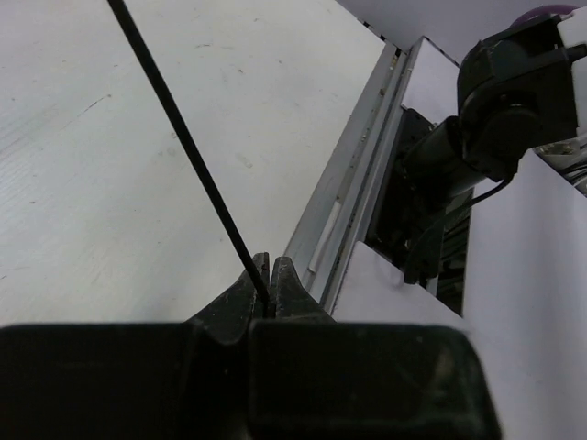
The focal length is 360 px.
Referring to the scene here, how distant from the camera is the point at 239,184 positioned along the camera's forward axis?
0.255 metres

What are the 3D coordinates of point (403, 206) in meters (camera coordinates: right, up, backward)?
(0.103, 0.015, -0.318)

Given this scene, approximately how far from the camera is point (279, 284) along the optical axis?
108mm

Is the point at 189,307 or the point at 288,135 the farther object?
the point at 288,135

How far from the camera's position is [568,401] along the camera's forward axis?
0.327 meters

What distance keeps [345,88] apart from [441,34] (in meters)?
0.245

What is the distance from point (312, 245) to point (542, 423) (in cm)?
24.7

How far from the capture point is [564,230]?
0.474m

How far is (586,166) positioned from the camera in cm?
53.1

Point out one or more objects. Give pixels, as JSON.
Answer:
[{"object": "cord", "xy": [190, 151]}]

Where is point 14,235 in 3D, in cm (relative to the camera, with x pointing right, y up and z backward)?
(-13.5, -0.6, -17.6)

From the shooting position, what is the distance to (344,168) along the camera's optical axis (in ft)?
1.074

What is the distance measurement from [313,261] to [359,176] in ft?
0.378

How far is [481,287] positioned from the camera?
34.0 centimetres

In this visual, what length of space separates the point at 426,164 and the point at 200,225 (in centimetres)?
20.6

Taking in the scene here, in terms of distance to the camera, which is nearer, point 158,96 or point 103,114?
point 103,114

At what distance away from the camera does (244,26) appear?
339mm
